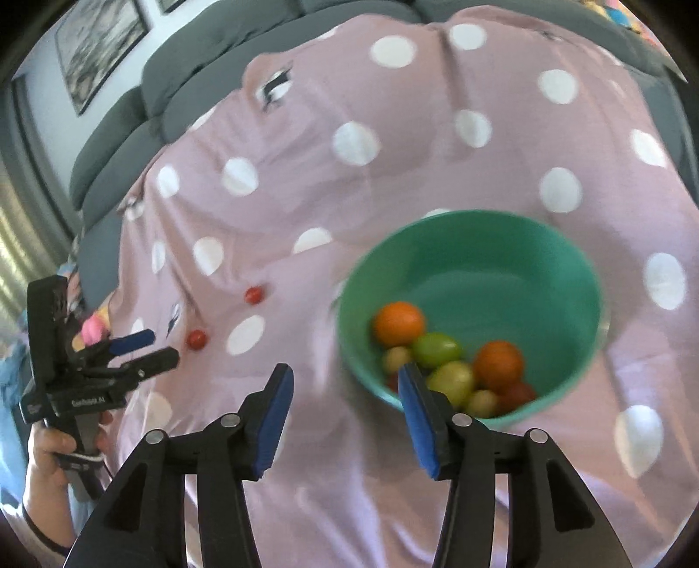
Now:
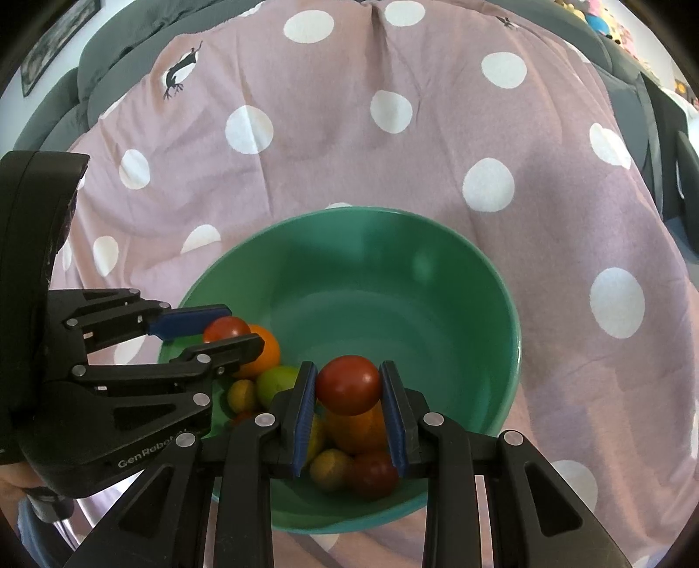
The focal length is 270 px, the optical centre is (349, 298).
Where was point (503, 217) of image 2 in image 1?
[574, 216]
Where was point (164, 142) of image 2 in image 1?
[271, 152]
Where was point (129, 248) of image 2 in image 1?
[234, 248]
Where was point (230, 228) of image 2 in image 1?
[341, 231]
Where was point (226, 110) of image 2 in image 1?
[333, 124]
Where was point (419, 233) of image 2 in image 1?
[522, 228]
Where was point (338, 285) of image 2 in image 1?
[459, 271]
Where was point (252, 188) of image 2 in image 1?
[360, 195]
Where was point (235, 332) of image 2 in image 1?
moved
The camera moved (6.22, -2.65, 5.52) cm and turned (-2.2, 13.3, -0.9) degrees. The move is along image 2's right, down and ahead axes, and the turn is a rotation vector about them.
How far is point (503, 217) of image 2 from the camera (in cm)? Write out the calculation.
Same point in image 1: (574, 216)
Lens distortion: too large to triangulate
Estimated depth ≈ 25.0 cm
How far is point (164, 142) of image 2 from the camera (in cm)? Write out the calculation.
Same point in image 1: (271, 152)
Lens distortion: too large to triangulate
Estimated depth ≈ 27.0 cm
